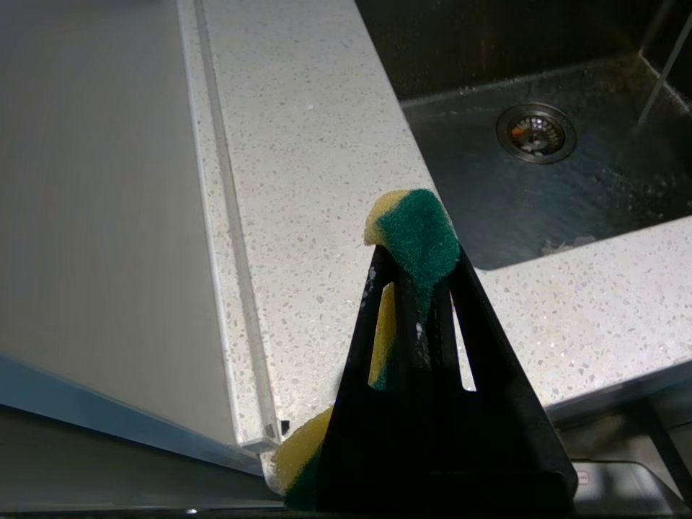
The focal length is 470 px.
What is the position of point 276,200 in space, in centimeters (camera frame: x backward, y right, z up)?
(-38.4, -5.6, 4.8)

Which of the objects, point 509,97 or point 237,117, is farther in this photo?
point 509,97

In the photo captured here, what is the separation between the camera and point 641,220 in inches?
24.17

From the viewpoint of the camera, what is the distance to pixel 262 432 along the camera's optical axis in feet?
0.857

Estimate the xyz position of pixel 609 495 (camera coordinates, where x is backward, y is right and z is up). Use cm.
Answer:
(-82.4, 49.0, -44.0)

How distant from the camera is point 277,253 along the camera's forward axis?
36.2cm

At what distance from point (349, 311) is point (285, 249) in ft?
0.237

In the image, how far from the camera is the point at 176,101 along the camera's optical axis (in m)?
0.334

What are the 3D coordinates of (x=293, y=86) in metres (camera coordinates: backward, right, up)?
(-0.443, -0.048, 0.162)

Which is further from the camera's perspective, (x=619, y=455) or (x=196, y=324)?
(x=619, y=455)

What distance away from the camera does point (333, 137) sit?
41.3 cm

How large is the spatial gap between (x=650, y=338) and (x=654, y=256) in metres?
0.068

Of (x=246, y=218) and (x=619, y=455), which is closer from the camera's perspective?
(x=246, y=218)

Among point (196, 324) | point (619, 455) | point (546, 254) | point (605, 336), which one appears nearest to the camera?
point (196, 324)

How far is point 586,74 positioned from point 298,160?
591mm

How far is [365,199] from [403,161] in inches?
2.01

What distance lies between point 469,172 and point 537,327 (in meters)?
0.393

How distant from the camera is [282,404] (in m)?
0.311

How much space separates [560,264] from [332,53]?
0.974 feet

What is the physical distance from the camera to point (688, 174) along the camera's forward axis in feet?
2.084

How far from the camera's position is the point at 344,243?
363 millimetres

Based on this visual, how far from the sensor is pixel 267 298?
346 mm

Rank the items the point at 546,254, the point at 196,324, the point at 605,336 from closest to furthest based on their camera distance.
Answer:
the point at 196,324 → the point at 605,336 → the point at 546,254
